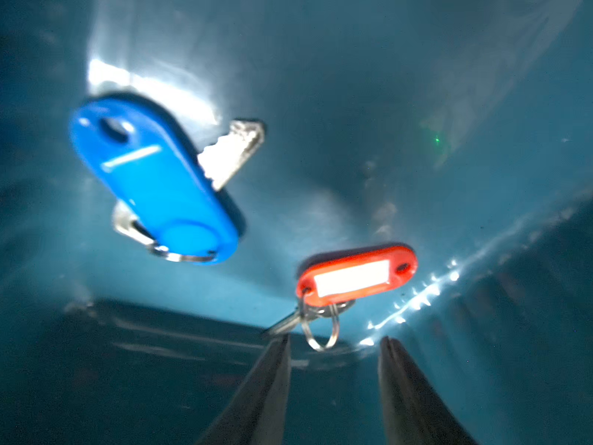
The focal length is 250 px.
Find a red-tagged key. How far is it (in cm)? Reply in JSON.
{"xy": [359, 275], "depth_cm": 9.7}
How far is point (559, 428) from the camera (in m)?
0.08
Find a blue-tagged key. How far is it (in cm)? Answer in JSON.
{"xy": [132, 145], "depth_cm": 5.6}
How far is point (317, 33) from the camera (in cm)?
5.0
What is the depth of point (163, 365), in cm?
10.2
